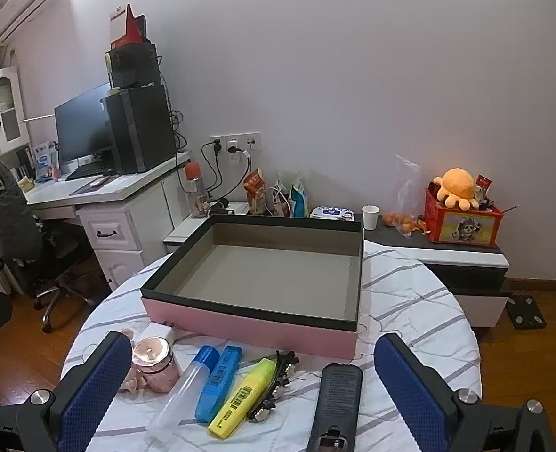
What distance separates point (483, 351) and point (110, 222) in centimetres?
168.8

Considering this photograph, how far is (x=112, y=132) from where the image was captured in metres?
1.035

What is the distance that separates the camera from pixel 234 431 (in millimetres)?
225

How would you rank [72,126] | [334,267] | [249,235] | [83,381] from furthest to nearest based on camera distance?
[72,126]
[249,235]
[334,267]
[83,381]

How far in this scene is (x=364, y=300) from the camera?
38.6 centimetres

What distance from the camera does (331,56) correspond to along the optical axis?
105.5cm

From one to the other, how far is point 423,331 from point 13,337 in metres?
2.055

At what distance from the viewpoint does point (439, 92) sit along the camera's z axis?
1.005 metres

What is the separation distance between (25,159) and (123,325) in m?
2.262

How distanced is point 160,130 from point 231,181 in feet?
1.403

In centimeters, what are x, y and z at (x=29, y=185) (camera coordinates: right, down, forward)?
(-169.3, -33.6, 144.8)

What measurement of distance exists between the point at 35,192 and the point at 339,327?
6.177ft

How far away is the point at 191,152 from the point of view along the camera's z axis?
4.573ft

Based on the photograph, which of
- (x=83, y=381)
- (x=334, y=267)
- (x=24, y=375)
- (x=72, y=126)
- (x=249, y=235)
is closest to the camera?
(x=83, y=381)

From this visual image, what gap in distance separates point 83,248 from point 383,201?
159.4 cm

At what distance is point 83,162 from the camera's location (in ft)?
4.898

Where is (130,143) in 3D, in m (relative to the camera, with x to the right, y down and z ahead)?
(-0.603, -0.358, 1.064)

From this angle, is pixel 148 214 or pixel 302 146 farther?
pixel 302 146

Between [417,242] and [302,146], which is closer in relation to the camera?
[417,242]

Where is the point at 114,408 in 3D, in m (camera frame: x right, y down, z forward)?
(-0.179, 0.201, 0.237)

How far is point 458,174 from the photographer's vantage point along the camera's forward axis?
0.985m

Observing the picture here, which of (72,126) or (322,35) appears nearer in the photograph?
(322,35)

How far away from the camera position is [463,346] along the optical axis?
0.287m
